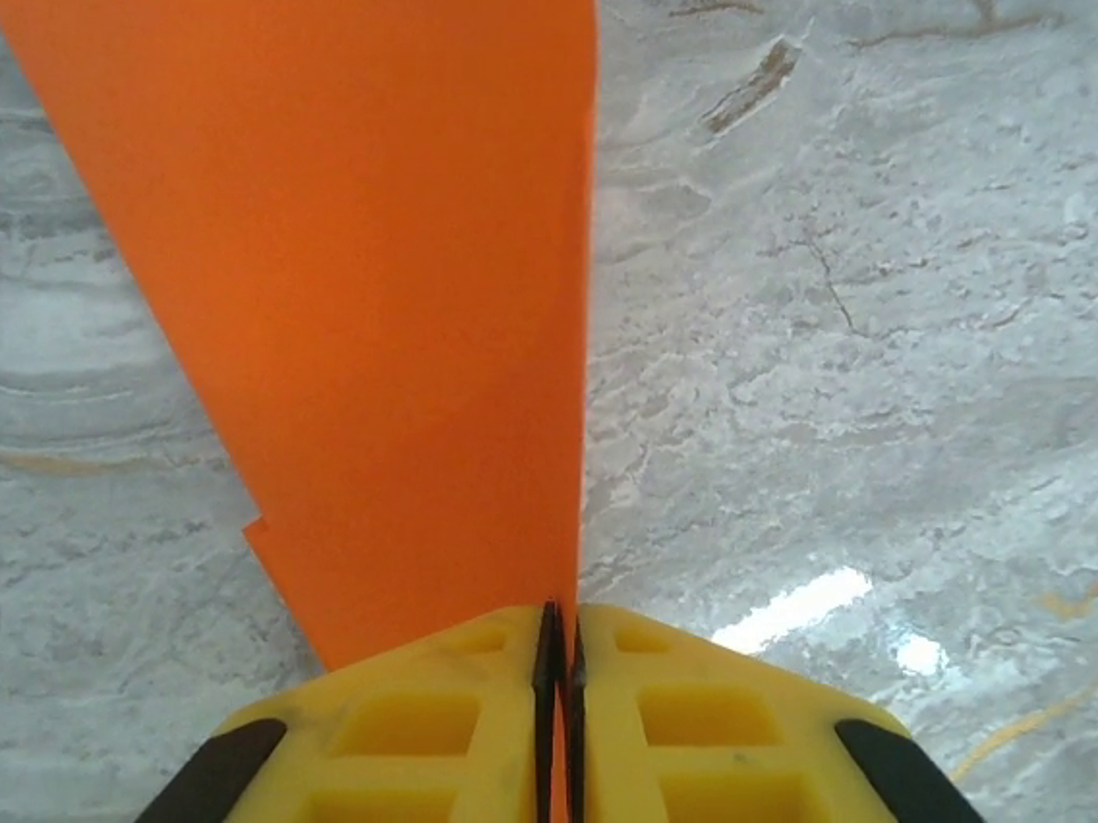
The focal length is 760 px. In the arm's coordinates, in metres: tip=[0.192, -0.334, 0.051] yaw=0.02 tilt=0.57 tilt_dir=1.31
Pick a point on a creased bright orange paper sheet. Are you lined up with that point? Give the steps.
Creased bright orange paper sheet: pixel (317, 103)
Spot straight below the gripper: (519, 586)
Offset right in the picture: about -0.035 m
Offset up in the picture: about 0.081 m
Picture right, in the arm's axes = (cos(yaw), sin(yaw)) = (cos(0.02), sin(0.02)) = (1.000, 0.020)
Picture up, in the arm's axes = (-sin(yaw), cos(yaw)) = (-0.020, 1.000)
Move = offset right * picture right + offset up * picture up = -0.035 * (1.000, 0.020) + 0.081 * (-0.020, 1.000) = (-0.037, 0.080) m
New position = tip + move = (0.192, -0.334) + (-0.037, 0.080) = (0.155, -0.254) m
Length of the move = sqrt((-0.037)^2 + 0.080^2) = 0.088 m
Lined up (within 0.02 m)? 0.088 >= 0.02, so no
